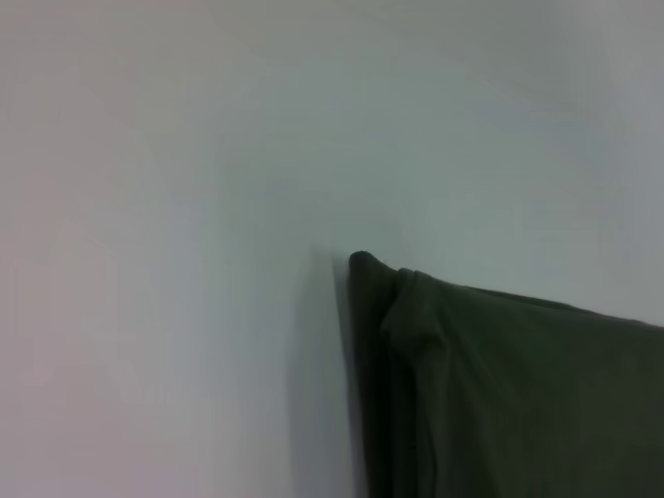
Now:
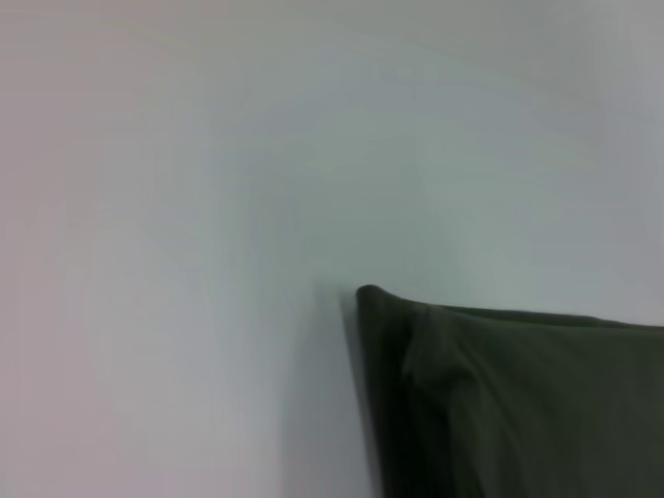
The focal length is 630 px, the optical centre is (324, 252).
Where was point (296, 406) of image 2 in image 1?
[283, 356]
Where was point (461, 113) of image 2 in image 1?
[451, 106]
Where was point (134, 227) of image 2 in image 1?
[139, 179]
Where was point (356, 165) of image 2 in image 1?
[350, 143]
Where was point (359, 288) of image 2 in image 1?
[352, 255]
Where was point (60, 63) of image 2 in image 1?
[75, 21]
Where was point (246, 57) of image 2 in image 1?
[251, 33]
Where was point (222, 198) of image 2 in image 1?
[223, 161]
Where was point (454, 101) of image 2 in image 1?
[446, 94]
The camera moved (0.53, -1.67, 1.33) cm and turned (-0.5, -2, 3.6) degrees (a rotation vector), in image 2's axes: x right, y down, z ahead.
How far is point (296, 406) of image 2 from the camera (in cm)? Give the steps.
In image 1: (283, 356)
Lens distortion: small
Without the rotation = (283, 356) rotated by (0.5, 2, -3.6) degrees = (311, 352)
Parallax in y = 352 - 406 = -54 px
Pixels from centre = 352 - 252 = 100 px
Depth = (focal length * move down - pixels from centre * move ahead) / parallax = (630 * (-1.67) - 100 * 1.33) / (-54) = (-1052.1 - 133) / (-54) = -1185.1 / (-54) = 21.9 cm
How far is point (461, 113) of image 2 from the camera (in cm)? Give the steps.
In image 1: (451, 106)
Lens distortion: small
Without the rotation = (451, 106) rotated by (0.5, 2, -3.6) degrees = (465, 91)
Parallax in y = 91 - 113 = -22 px
Pixels from centre = 91 - 252 = -161 px
Depth = (focal length * move down - pixels from centre * move ahead) / parallax = (630 * (-1.67) - (-161) * 1.33) / (-22) = (-1052.1 - (-214.13)) / (-22) = -837.97 / (-22) = 38.1 cm
